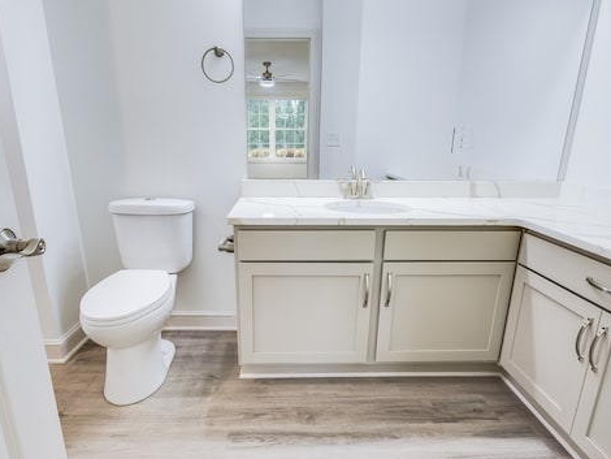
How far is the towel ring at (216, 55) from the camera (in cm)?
189.3
